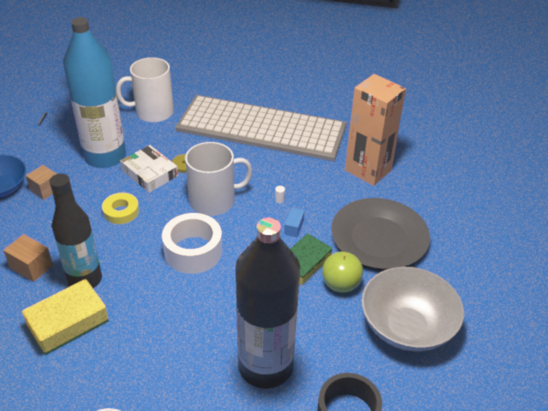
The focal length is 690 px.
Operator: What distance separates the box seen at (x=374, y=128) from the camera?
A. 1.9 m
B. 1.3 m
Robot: B
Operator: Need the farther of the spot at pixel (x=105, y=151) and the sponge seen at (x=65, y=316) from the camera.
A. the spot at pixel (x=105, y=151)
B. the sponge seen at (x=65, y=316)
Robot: A
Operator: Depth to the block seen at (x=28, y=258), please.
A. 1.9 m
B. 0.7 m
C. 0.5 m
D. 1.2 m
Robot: D
